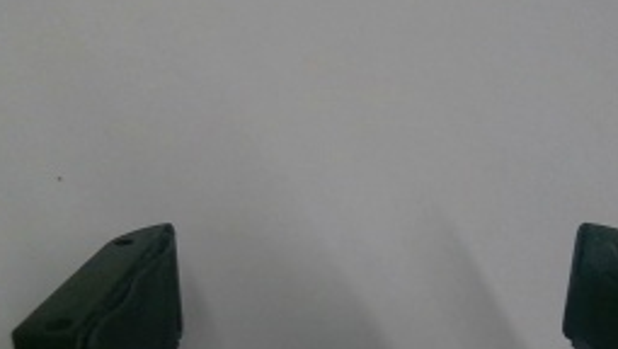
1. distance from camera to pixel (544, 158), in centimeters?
17.8cm
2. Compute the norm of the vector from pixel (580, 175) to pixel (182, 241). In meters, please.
0.140m
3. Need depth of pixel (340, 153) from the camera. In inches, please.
5.7in
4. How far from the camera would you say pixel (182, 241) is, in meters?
0.116m
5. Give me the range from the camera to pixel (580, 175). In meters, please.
0.182m
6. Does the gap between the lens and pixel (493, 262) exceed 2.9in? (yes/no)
Yes
